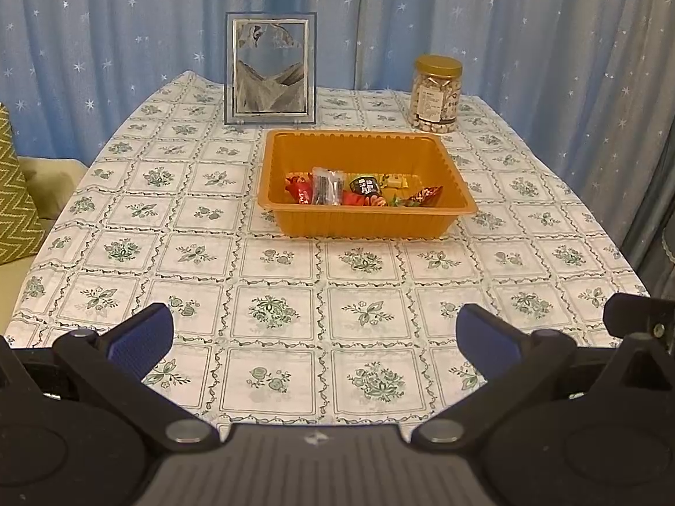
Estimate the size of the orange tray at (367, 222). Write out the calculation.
Real size: about 27.8 cm
Edges: (259, 181), (468, 186)
Size in pixels = sqrt((468 - 259)^2 + (186 - 181)^2) = 209 px
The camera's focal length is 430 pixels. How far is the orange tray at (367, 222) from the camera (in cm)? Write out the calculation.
Distance = focal length * real size / size in pixels = 430 * 27.8 / 209 = 57.2 cm
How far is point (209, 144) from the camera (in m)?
0.76
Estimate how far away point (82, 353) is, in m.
0.08
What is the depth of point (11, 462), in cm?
4.3
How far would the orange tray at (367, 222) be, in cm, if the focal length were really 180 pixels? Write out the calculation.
Distance = focal length * real size / size in pixels = 180 * 27.8 / 209 = 23.9 cm
